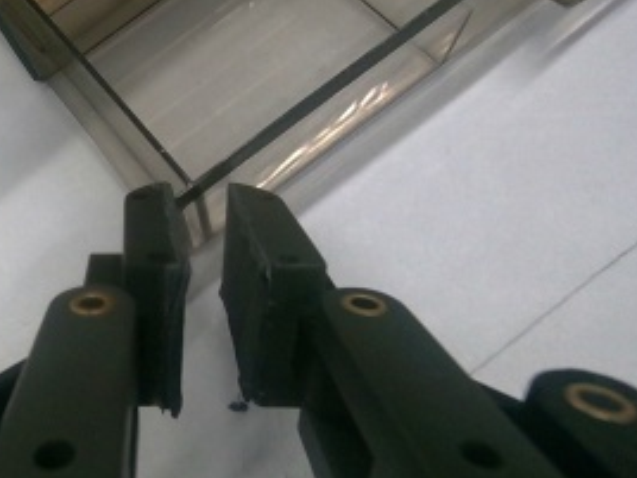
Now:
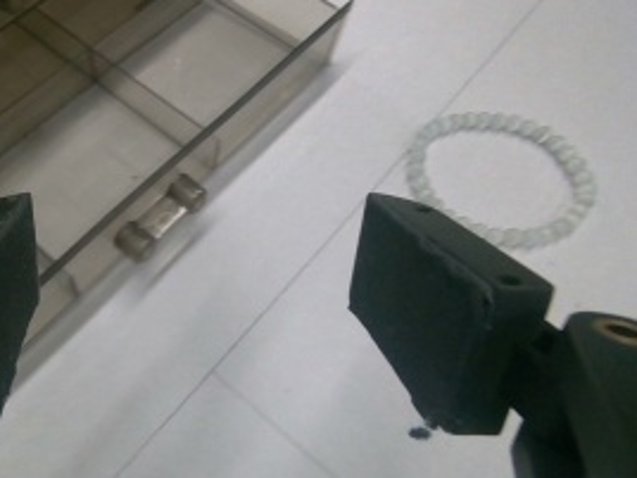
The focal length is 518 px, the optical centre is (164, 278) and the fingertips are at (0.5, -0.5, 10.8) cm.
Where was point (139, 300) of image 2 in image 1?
[536, 74]
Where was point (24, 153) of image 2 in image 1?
out of view
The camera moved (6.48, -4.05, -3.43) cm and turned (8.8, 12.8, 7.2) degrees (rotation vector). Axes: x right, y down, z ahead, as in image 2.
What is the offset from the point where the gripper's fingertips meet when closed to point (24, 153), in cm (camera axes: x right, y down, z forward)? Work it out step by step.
In image 1: out of view, so can't triangulate
Depth by eye ≈ 20.3 cm
Right of the camera = (x − centre x) × depth ÷ focal length = (24 − 164) × 20.3 ÷ 518 = -5.5 cm
Down from the camera = (y − centre y) × depth ÷ focal length = (153 − 278) × 20.3 ÷ 518 = -4.9 cm
From the fingertips = (right, down, depth) − fingertips = (-5.5, -4.9, 20.3) − (0.5, -0.5, 10.8) = (-6.0, -4.4, 9.5) cm
If I closed now, would that point be between the fingertips? no
